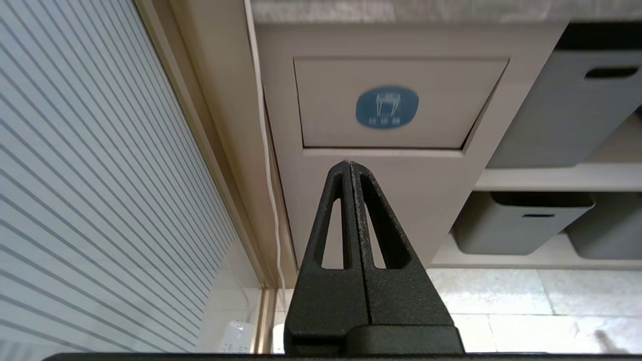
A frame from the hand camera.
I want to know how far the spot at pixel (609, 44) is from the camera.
Its depth is about 47.9 centimeters.

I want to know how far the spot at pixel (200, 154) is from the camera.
Its depth is about 46.4 centimeters.

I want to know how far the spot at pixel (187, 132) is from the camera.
Its depth is about 42.3 centimeters.

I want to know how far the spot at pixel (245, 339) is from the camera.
Its depth is about 74.6 centimeters.

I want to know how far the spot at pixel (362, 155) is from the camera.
Its depth is about 61.0 centimeters.

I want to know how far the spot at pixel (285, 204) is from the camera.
Its depth is about 75.4 centimeters.

